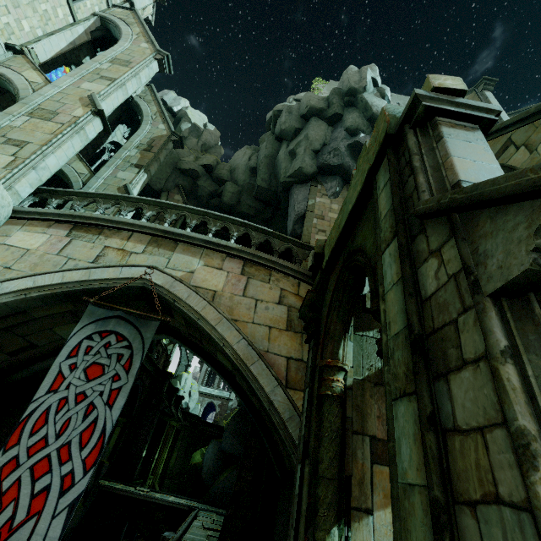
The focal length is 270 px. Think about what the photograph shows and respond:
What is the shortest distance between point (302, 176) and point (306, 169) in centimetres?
48

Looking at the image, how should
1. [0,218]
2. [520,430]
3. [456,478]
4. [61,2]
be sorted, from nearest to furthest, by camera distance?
1. [520,430]
2. [456,478]
3. [0,218]
4. [61,2]

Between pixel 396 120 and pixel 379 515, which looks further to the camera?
pixel 379 515

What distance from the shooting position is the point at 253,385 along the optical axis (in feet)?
18.7

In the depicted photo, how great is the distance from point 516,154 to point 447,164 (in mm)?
6238

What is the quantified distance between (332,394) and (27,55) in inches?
712

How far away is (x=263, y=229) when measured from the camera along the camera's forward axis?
8477mm

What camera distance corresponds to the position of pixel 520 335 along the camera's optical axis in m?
1.32

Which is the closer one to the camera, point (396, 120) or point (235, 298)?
point (396, 120)

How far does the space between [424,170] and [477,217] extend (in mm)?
1218

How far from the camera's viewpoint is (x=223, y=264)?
7398 mm

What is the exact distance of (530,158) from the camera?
6125 mm

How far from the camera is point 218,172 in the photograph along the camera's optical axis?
25000 mm

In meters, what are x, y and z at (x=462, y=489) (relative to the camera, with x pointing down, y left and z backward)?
(1.08, -0.95, -1.34)

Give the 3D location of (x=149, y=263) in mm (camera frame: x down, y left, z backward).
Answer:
(-190, 3204, -7145)

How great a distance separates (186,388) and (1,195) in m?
46.2

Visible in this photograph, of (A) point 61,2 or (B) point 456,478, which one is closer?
(B) point 456,478

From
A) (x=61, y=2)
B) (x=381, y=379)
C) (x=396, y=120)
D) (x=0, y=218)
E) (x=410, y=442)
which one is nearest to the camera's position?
(x=410, y=442)

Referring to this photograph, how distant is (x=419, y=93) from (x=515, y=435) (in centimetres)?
322

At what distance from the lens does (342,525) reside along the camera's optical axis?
12.0 ft

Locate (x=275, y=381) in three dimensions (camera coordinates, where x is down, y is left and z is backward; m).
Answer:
(2.33, -0.10, -5.68)

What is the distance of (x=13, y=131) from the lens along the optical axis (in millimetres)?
8797

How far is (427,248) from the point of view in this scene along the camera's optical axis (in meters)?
2.14
